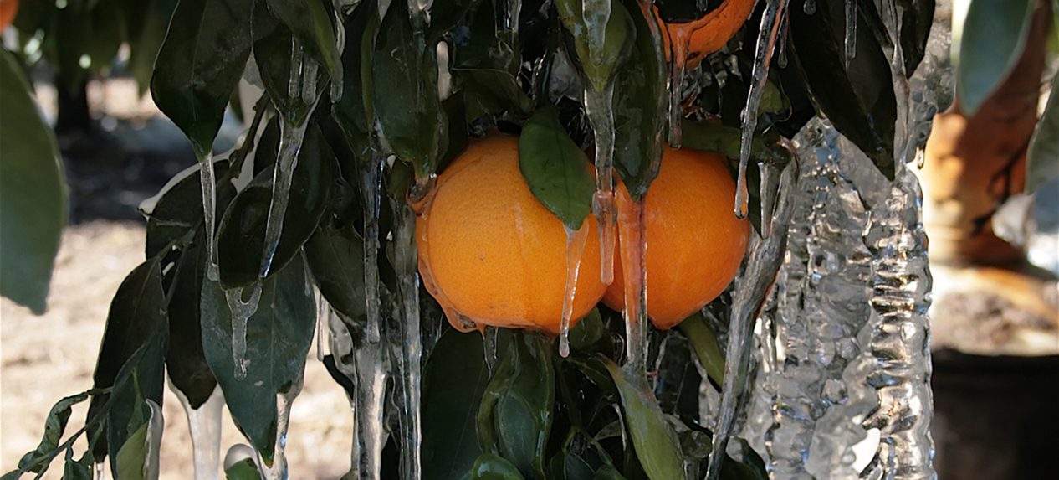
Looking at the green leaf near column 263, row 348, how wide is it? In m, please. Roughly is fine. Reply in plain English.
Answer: The width across the green leaf near column 263, row 348 works out to 0.04m.
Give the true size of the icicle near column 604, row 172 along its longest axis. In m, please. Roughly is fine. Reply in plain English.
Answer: The actual length of the icicle near column 604, row 172 is close to 0.07m.
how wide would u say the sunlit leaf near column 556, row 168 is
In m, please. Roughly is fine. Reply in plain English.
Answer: For the sunlit leaf near column 556, row 168, the width is 0.02m.
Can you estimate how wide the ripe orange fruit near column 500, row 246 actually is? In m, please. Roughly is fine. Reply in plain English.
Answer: Measured across, the ripe orange fruit near column 500, row 246 comes to 0.08m.
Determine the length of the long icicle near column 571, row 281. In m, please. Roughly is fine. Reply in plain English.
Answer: The longest visible dimension of the long icicle near column 571, row 281 is 0.05m.
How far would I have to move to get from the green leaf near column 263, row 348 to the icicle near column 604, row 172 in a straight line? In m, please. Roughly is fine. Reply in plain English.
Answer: The estimated distance from the icicle near column 604, row 172 to the green leaf near column 263, row 348 is 0.17m.
